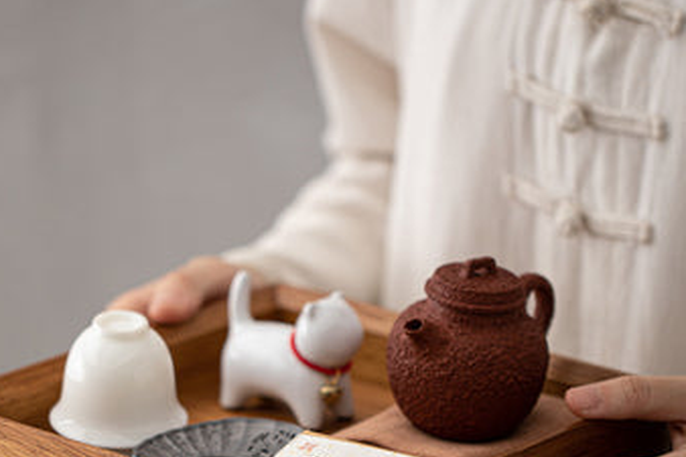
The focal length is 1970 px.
Question: What's the depth to the red clay teapot at (471, 350)? Answer in a sentence.
Answer: The distance between the lens and the red clay teapot at (471, 350) is 86.5 centimeters.

Question: Please report the distance between the lens and the white ceramic cup at (118, 384). Answer in a sentence.
Answer: From where the picture was taken, the white ceramic cup at (118, 384) is about 90.9 centimeters away.

Question: Distance between the ceramic cat figurine at (291, 356) and the point at (557, 453) please
Answer in a sentence.
Answer: distance from the ceramic cat figurine at (291, 356) to the point at (557, 453) is roughly 14.3 centimeters

Question: Let me know the depth of the ceramic cat figurine at (291, 356). Answer in a sentence.
Answer: Measured from the camera, the ceramic cat figurine at (291, 356) is 93.9 centimeters away.

Question: From the camera's viewpoint, is the point at (557, 453) closer in than the point at (591, 66)? (Y/N)
Answer: Y

Question: what is distance of the gray round incense plate at (218, 447) to the camera
Answer in a sentence.
Answer: The gray round incense plate at (218, 447) lies at roughly 89.6 centimeters from the camera.

Question: Checking: how far is the point at (565, 96) from my camera right now? Answer in a sentence.
Answer: Measured from the camera, the point at (565, 96) is 102.3 centimeters away.

